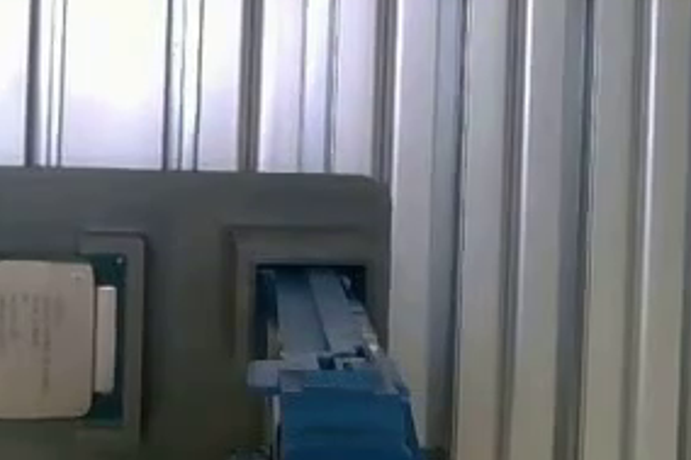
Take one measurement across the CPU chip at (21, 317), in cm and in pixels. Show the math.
Actual span ≈ 4.2 cm
Endpoints: (19, 420), (23, 262)
Span in the image = √((23 − 19)² + (420 − 262)²) = 158 px
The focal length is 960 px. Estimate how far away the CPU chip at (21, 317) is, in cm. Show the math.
Distance = focal length × actual span ÷ span in the image = 960 × 4.2 ÷ 158 = 25.5 cm
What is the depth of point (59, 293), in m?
0.253
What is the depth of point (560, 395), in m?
0.287
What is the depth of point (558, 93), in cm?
28.8
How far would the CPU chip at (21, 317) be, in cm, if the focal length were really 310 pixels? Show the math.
Distance = focal length × actual span ÷ span in the image = 310 × 4.2 ÷ 158 = 8.2 cm
